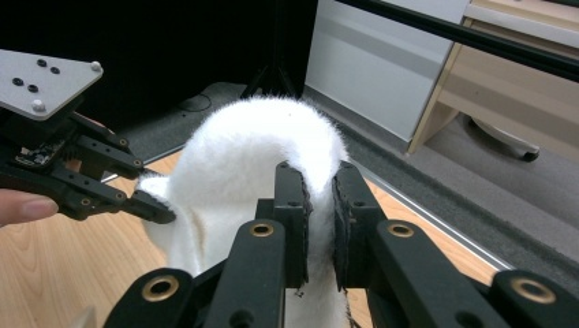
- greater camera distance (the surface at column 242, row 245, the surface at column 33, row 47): surface at column 33, row 47
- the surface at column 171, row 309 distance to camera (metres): 0.049
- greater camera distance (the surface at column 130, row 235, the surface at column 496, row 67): surface at column 496, row 67
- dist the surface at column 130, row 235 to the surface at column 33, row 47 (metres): 1.034
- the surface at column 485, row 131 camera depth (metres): 1.691
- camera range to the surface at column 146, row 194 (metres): 0.232
